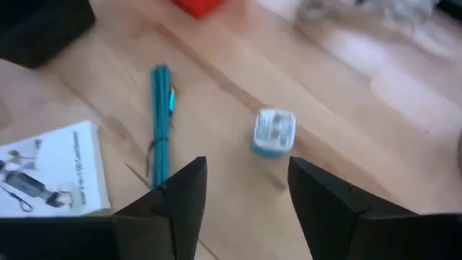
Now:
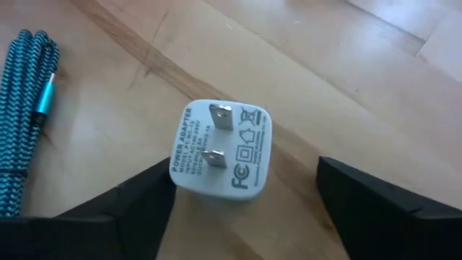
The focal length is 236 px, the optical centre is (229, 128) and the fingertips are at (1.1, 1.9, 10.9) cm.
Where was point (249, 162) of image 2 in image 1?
[286, 135]
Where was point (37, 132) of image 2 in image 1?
[169, 120]
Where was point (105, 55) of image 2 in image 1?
[197, 78]
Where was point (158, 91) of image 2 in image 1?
[227, 100]
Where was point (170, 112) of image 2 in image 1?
[237, 112]
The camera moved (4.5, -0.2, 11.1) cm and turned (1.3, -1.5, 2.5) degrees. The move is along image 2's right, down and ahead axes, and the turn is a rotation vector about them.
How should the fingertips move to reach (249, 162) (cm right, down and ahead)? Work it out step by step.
In image 1: (286, 135)
Lens distortion: small
Without the rotation = (286, 135) rotated by (-1.3, 1.5, -2.5) degrees = (293, 138)
Disparity in x = 293 - 249 = 44 px
Pixels from centre = 293 - 229 = 64 px
Depth = (focal length · move right - pixels from centre · move ahead) / disparity = (236 · 4.5 - 64 · 11.1) / 44 = (1062 - 710.4) / 44 = 351.6 / 44 = 8.0 cm
Right of the camera = (x - centre x) · depth / focal length = (249 - 229) · 8.0 / 236 = 0.7 cm
Down from the camera = (y - centre y) · depth / focal length = (162 - 128) · 8.0 / 236 = 1.2 cm
From the fingertips = (right, down, depth) - fingertips = (0.7, 1.2, 8.0) - (1.1, 1.9, 10.9) = (-0.4, -0.7, -2.9) cm
Between the fingers? maybe
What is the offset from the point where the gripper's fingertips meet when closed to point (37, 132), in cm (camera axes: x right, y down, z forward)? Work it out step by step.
In image 1: (169, 120)
Lens distortion: small
Without the rotation = (169, 120) rotated by (-1.3, 1.5, -2.5) degrees = (175, 128)
Disparity in x = 175 - 37 = 138 px
Pixels from centre = 175 - 229 = -54 px
Depth = (focal length · move right - pixels from centre · move ahead) / disparity = (236 · 4.5 - (-54) · 11.1) / 138 = (1062 - (-599.4)) / 138 = 1661.4 / 138 = 12.0 cm
Right of the camera = (x - centre x) · depth / focal length = (37 - 229) · 12.0 / 236 = -9.8 cm
Down from the camera = (y - centre y) · depth / focal length = (132 - 128) · 12.0 / 236 = 0.2 cm
From the fingertips = (right, down, depth) - fingertips = (-9.8, 0.2, 12.0) - (1.1, 1.9, 10.9) = (-10.9, -1.7, 1.1) cm
Between the fingers? no
